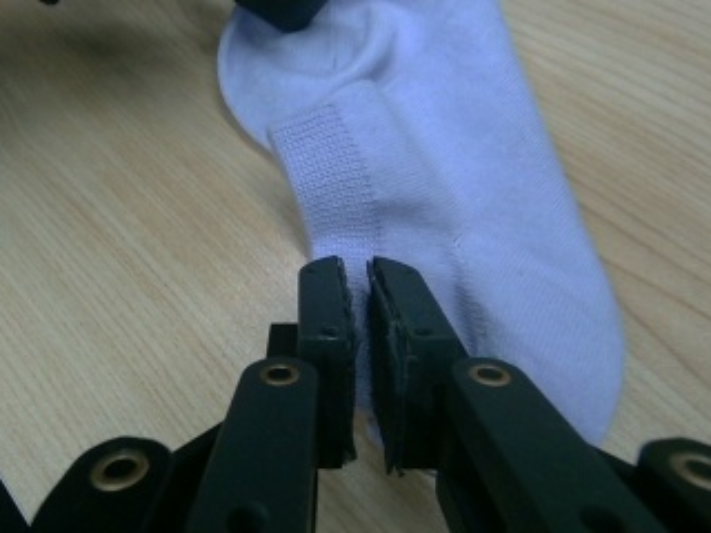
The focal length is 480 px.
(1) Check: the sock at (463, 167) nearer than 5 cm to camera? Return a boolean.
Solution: false
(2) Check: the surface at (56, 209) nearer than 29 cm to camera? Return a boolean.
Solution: true
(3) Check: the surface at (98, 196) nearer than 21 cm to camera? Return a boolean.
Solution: true
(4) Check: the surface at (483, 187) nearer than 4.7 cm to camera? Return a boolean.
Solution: false
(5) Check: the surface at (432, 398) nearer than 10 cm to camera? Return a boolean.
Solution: true
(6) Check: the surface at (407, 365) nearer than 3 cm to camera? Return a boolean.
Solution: false
